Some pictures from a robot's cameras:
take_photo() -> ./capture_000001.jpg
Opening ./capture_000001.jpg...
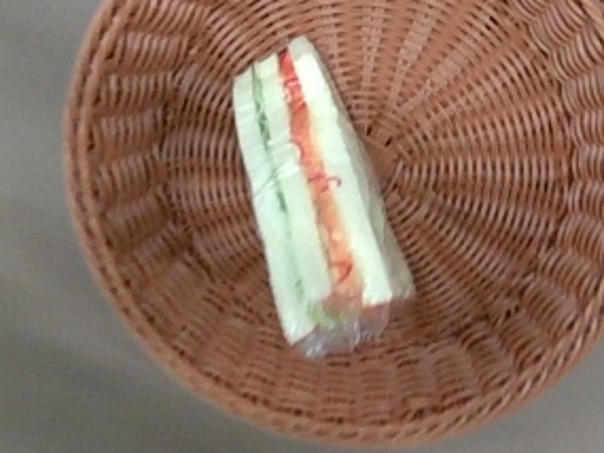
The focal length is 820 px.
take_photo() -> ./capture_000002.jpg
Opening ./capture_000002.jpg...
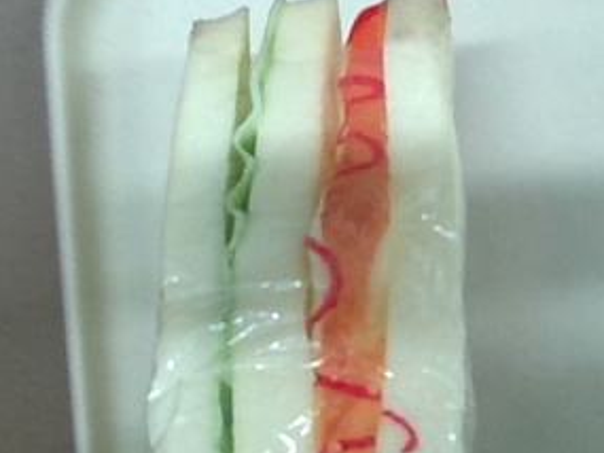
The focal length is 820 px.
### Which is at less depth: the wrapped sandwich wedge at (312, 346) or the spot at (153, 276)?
wrapped sandwich wedge at (312, 346)

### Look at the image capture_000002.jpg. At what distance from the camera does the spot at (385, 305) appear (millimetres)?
115

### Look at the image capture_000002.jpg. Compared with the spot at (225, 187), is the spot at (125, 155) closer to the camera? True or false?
False

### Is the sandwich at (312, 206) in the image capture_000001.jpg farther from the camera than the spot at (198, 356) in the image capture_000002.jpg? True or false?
True

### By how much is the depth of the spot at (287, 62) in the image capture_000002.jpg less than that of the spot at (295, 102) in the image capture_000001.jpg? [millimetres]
264

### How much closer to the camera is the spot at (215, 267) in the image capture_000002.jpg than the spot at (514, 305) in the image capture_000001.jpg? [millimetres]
323

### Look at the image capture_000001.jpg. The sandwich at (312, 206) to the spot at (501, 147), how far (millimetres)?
121

